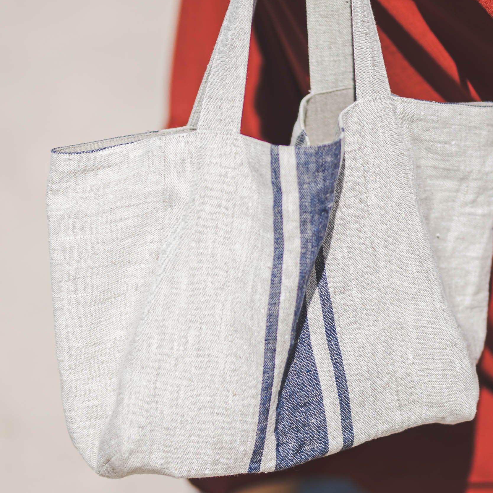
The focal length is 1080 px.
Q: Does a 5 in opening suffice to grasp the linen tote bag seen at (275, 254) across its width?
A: nope
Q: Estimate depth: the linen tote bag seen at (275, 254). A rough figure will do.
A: Somewhere near 76 cm.
